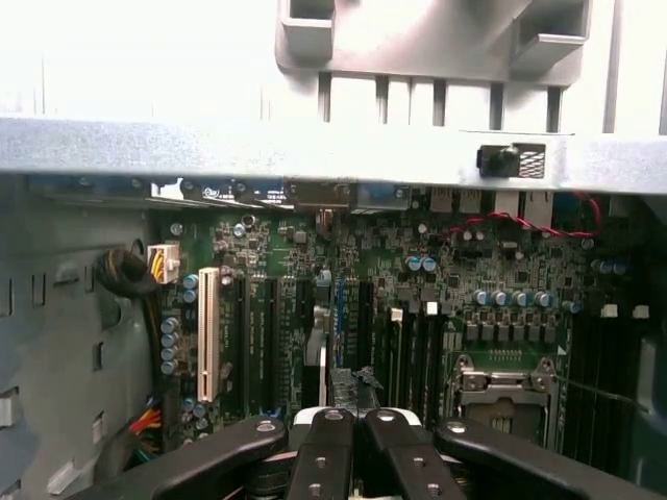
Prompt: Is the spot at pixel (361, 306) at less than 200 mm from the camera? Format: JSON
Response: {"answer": false}

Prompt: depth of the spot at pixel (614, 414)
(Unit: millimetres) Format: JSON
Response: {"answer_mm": 275}

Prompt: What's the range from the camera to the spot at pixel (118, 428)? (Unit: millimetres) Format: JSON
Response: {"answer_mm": 237}

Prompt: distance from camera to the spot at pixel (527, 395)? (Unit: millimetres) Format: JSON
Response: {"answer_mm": 272}

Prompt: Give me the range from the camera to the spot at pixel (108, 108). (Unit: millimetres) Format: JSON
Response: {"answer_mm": 274}

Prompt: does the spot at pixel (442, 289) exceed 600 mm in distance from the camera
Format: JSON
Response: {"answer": false}

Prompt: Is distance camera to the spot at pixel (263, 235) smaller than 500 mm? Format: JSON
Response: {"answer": true}

